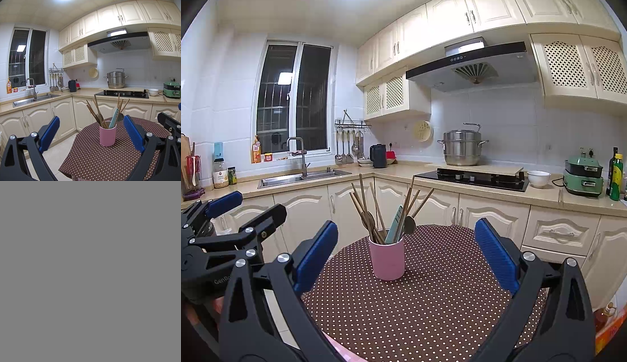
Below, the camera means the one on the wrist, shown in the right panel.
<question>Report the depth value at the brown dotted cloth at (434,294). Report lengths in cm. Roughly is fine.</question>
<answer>31</answer>
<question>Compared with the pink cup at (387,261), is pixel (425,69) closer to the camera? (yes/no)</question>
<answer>No</answer>
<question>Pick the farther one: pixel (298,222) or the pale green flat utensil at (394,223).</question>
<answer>pixel (298,222)</answer>
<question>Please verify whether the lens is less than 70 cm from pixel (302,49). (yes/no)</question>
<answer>No</answer>
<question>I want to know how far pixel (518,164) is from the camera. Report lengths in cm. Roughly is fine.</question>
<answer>109</answer>
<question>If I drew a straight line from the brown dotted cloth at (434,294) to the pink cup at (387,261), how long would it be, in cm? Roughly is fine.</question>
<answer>13</answer>
